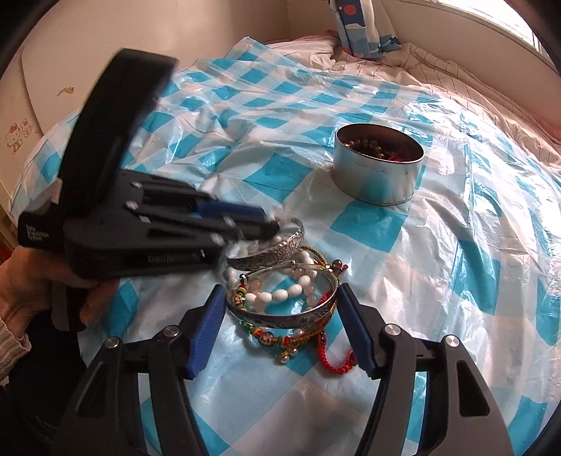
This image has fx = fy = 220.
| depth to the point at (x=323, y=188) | 206 millimeters |
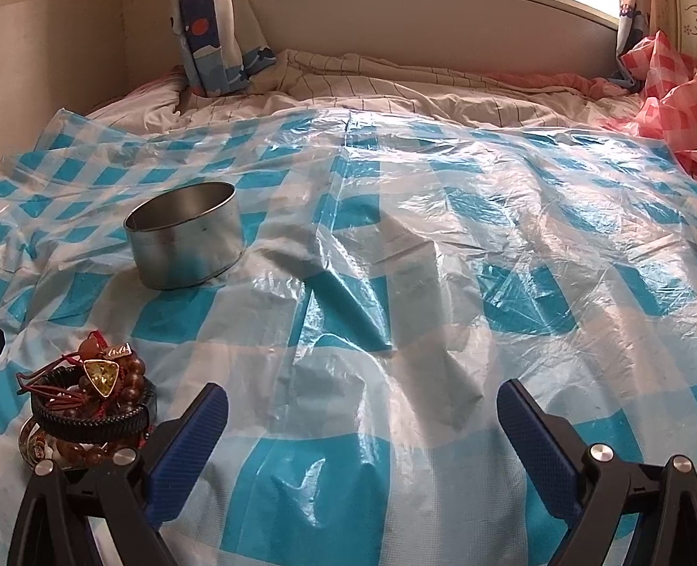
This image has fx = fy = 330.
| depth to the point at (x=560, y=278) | 174 millimeters |
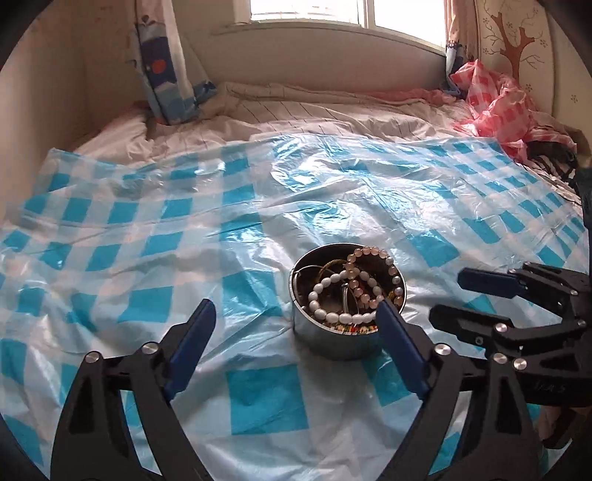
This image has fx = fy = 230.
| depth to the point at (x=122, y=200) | 342 millimeters |
